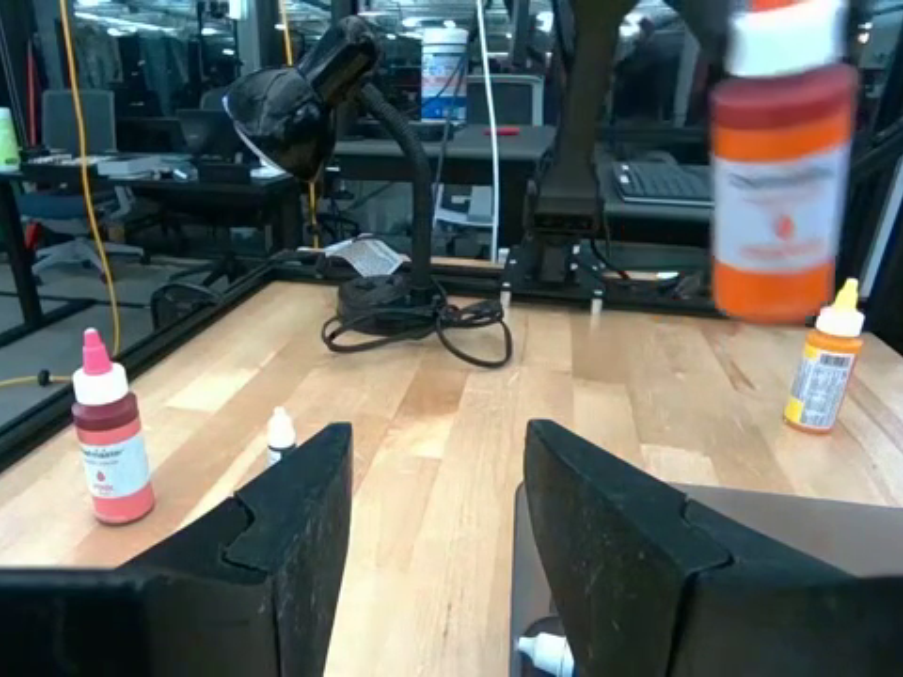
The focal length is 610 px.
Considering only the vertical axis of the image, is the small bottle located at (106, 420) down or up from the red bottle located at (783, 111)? down
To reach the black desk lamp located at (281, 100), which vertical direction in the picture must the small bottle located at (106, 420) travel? up
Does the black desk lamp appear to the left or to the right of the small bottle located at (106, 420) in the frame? right
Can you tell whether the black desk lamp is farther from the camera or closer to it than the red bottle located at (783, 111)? farther
